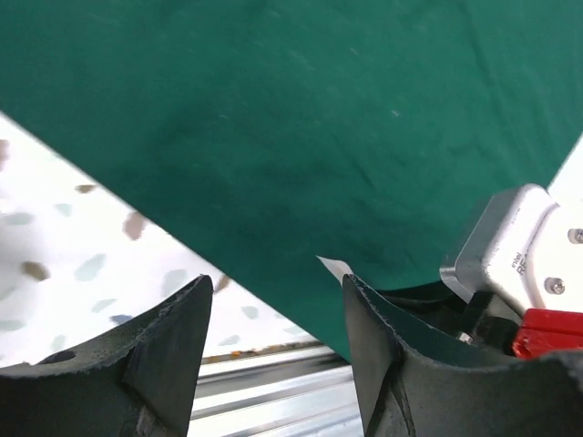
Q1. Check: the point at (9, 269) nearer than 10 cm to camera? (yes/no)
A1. no

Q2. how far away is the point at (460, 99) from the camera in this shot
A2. It's 33.0 cm away.

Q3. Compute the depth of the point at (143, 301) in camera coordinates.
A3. 22.3 cm, roughly.

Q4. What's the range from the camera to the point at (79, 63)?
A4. It's roughly 17.6 cm from the lens.

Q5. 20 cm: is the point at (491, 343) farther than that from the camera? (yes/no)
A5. no

